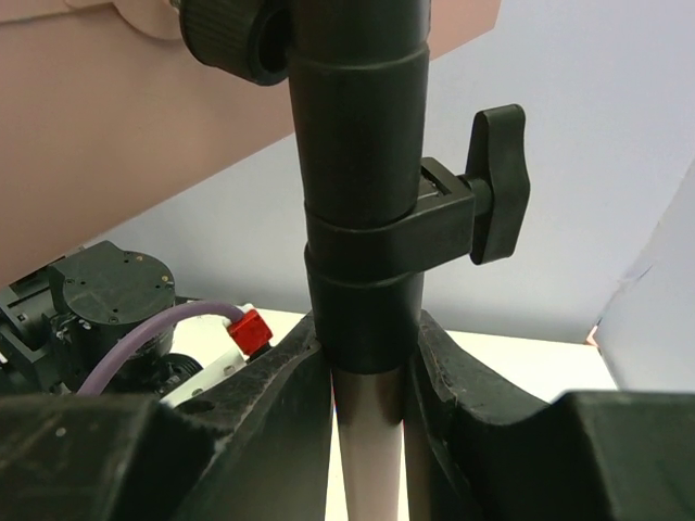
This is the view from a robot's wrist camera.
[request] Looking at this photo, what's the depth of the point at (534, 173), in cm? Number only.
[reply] 65.4
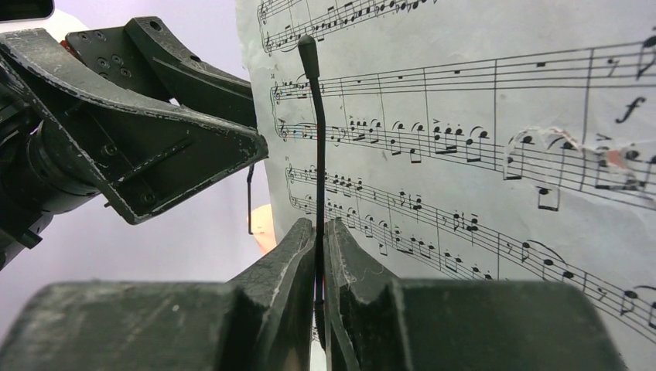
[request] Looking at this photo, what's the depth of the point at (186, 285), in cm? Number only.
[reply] 3.4
